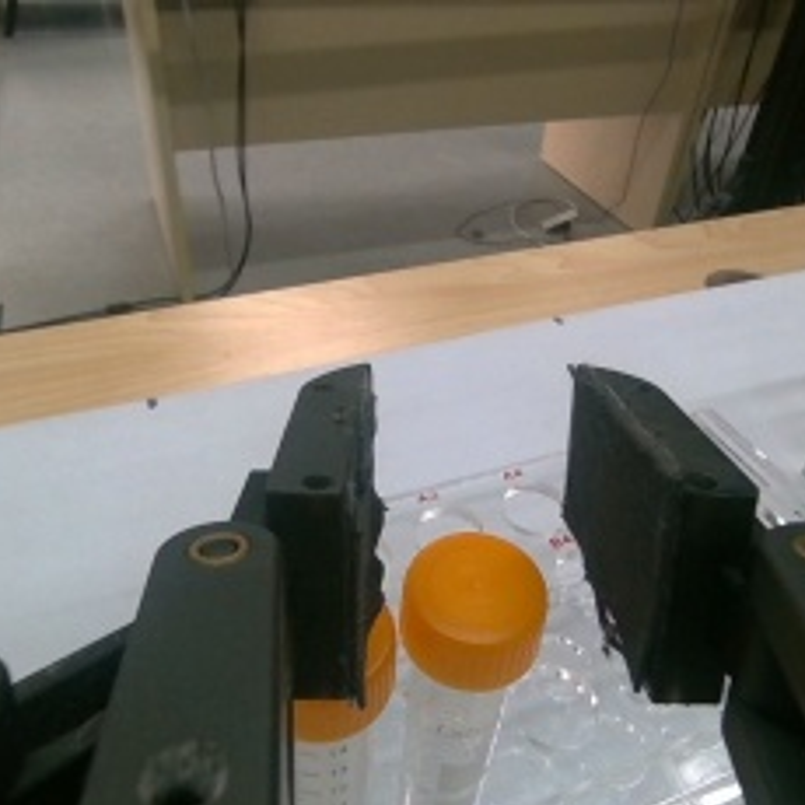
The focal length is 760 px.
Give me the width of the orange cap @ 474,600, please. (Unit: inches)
I'd say 0.8 inches.
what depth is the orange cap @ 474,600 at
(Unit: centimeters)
That's 10.6 centimeters.
